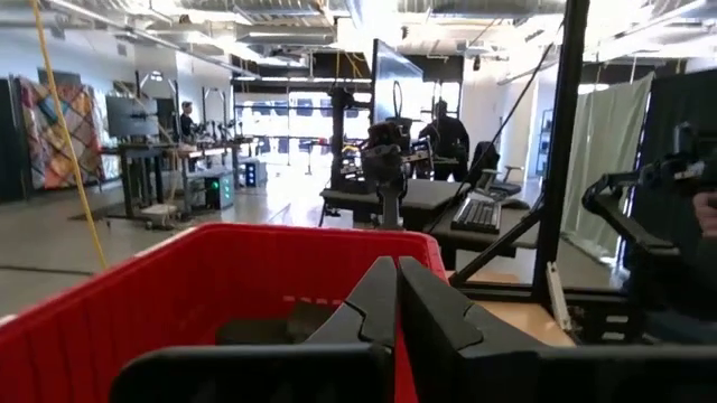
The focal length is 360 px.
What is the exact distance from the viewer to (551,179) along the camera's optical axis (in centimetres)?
79.3

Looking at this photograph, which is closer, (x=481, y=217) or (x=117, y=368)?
(x=117, y=368)

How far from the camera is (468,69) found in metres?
5.420

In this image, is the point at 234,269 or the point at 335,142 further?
the point at 335,142

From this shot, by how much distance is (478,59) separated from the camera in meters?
5.381

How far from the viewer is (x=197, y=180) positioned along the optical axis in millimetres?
4701

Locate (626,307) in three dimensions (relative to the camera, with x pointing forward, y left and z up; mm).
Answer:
(819, -605, -233)

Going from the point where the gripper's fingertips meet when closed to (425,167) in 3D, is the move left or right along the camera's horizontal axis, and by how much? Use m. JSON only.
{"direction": "right", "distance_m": 0.113}

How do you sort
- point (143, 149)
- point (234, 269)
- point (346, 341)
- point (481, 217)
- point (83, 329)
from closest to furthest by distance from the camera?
point (346, 341), point (83, 329), point (234, 269), point (481, 217), point (143, 149)

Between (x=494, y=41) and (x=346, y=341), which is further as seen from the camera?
(x=494, y=41)

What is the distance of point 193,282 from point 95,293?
20.1cm

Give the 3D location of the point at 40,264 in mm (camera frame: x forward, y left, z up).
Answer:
(2902, 2591, -482)

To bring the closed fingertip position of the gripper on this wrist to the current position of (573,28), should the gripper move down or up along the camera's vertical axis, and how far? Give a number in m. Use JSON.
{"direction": "up", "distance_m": 0.374}

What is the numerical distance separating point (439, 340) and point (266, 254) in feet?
2.115

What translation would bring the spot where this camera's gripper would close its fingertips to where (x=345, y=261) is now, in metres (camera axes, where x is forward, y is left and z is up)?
(0.560, 0.039, -0.084)

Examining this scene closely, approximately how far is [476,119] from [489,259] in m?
5.130

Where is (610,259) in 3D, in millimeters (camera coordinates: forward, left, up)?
(3497, -2418, -525)

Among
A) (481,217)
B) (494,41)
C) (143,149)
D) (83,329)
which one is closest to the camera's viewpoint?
(83,329)

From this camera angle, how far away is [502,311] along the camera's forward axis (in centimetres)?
80.3

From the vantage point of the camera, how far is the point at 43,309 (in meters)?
0.357

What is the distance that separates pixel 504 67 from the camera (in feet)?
17.704

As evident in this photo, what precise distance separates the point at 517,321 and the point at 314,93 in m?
5.047

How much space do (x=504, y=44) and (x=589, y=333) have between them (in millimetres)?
5402

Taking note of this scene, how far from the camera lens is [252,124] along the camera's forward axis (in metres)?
5.410

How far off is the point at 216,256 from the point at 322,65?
5257 mm

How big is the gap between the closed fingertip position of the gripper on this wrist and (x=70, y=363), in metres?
0.446

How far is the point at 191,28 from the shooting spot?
4.870 meters
